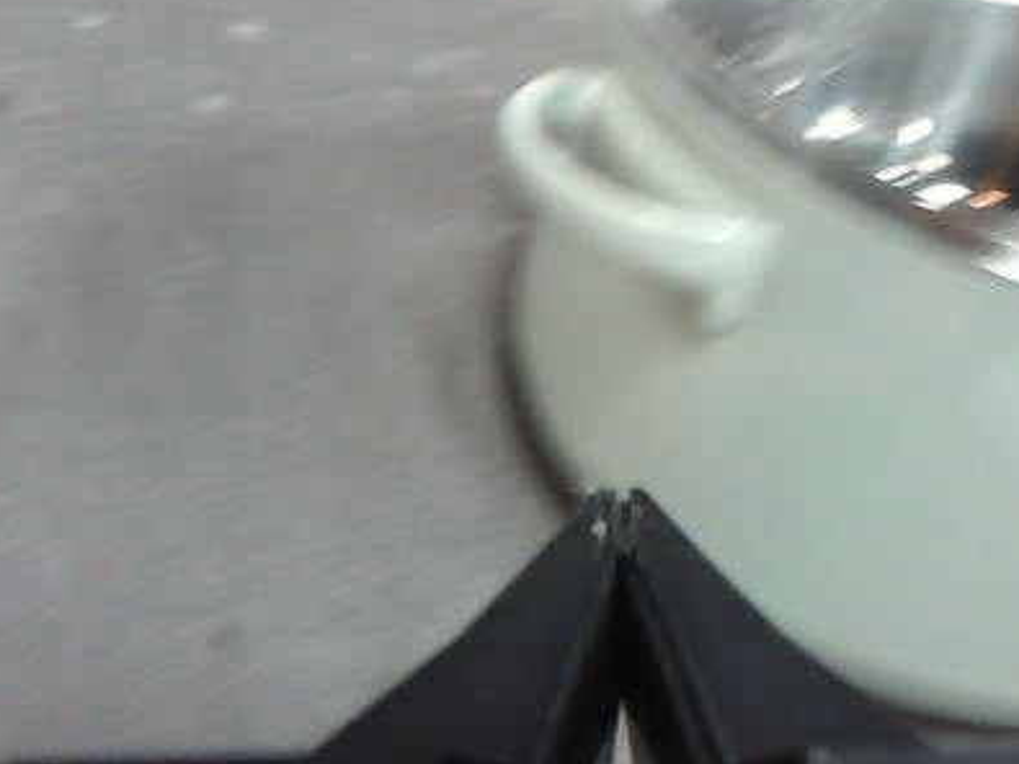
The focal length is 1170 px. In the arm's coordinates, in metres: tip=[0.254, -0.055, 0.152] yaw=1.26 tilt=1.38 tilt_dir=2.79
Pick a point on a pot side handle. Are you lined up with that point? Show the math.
Pot side handle: at (710, 254)
Going straight down, the gripper lands: below the image
Offset right in the image ≈ 0.025 m
Offset up in the image ≈ 0.107 m
Image right, in the arm's axes = (cos(yaw), sin(yaw)) = (cos(1.26), sin(1.26)) = (0.306, 0.952)
Image up, in the arm's axes = (-sin(yaw), cos(yaw)) = (-0.952, 0.306)
Move = offset right × image right + offset up × image up = 0.025 × (0.306, 0.952) + 0.107 × (-0.952, 0.306) = (-0.094, 0.057) m
New position = tip + move = (0.254, -0.055) + (-0.094, 0.057) = (0.160, 0.002) m
Length of the move = √((-0.094)² + 0.057²) = 0.110 m
Lined up (within 0.02 m)? 0.110 ≥ 0.02, so no
